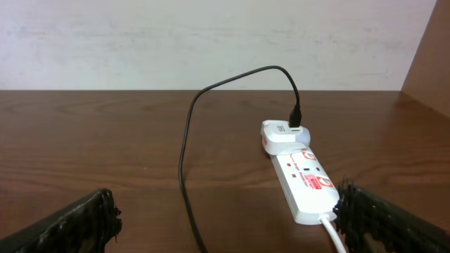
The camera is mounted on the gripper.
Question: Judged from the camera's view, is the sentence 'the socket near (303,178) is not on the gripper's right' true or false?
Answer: false

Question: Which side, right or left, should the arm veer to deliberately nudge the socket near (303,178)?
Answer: right

